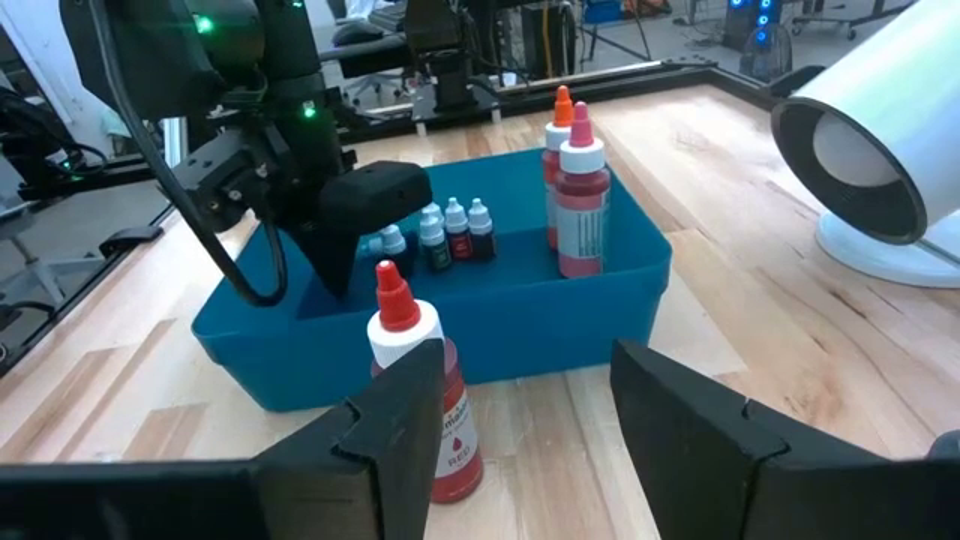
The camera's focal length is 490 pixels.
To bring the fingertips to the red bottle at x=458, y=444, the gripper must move two centimetres to the left, eight centimetres down and seven centimetres forward.
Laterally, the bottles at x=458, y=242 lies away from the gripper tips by three centimetres to the left.
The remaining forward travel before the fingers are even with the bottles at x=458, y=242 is twenty-seven centimetres.
